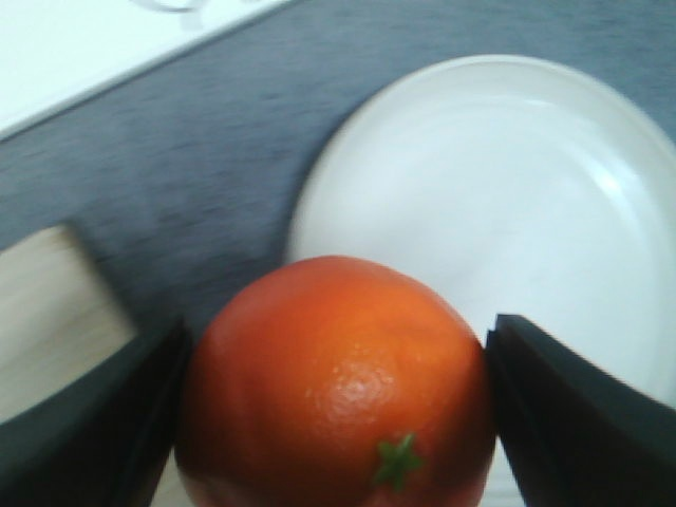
**Question:** What's the 3D distance the spot at pixel 506,345 to the spot at pixel 302,488? Tell me briefly.
**Answer:** Approximately 4.8cm.

**Question:** For this image, determine the depth of the spot at pixel 506,345. Tell me briefly.
**Answer:** It's about 10.4cm away.

**Question:** Looking at this photo, what's the depth of the spot at pixel 302,488? Tell me briefly.
**Answer:** Somewhere near 8.3cm.

**Question:** What's the depth of the spot at pixel 323,154 in this frame? Tell me briefly.
**Answer:** 23.0cm from the camera.

**Question:** depth of the spot at pixel 263,281
Tell me briefly.
**Answer:** About 10.9cm.

**Question:** how far the spot at pixel 263,281 from the spot at pixel 394,170
Tell me briefly.
**Answer:** About 13.1cm, straight-line.

**Question:** Give me the depth of the spot at pixel 136,169. Tell me briefly.
**Answer:** Roughly 20.7cm from the viewpoint.

